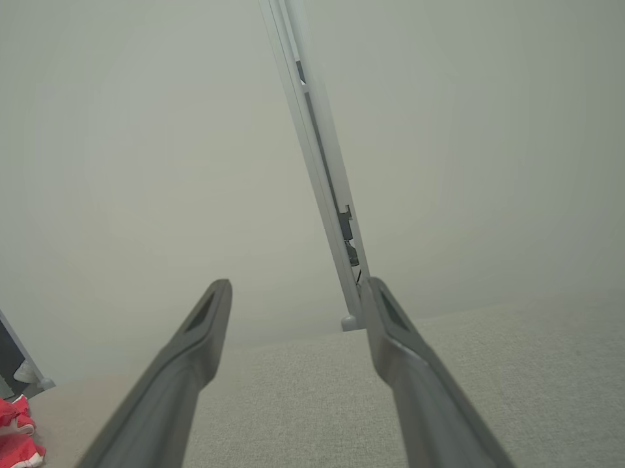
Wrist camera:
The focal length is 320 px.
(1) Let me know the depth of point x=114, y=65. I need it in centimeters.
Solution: 65 centimeters
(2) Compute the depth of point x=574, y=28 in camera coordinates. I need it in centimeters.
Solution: 58 centimeters
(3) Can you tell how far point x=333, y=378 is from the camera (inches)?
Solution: 15 inches
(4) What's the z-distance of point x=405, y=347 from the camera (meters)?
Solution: 0.08 meters
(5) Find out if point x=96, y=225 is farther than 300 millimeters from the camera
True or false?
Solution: true
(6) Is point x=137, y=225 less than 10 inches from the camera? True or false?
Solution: false
